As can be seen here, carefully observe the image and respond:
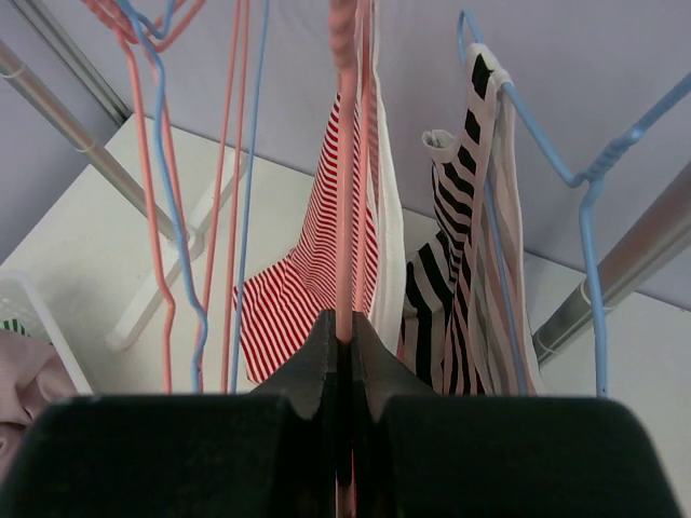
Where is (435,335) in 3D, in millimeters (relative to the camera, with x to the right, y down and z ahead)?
(117, 97, 575)

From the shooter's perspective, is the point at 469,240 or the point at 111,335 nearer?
the point at 469,240

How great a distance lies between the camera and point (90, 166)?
790 mm

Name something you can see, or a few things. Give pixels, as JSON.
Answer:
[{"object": "blue hanger", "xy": [540, 140]}]

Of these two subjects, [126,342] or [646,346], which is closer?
[646,346]

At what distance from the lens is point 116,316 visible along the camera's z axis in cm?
64.4

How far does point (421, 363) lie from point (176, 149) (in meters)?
0.58

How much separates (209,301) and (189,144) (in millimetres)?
326

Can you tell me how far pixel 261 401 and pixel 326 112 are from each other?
56.2 cm

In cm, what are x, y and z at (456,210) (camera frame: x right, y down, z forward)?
(10.3, -5.1, 40.8)

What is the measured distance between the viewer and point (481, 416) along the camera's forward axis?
0.106 feet

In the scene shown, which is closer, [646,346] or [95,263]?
[646,346]

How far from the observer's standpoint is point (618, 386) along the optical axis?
20.55 inches

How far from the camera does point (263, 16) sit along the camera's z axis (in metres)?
0.44

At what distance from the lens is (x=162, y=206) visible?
0.73 meters

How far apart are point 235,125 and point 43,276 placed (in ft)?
1.33

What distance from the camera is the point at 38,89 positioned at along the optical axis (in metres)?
0.38

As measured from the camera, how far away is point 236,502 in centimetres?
2.9
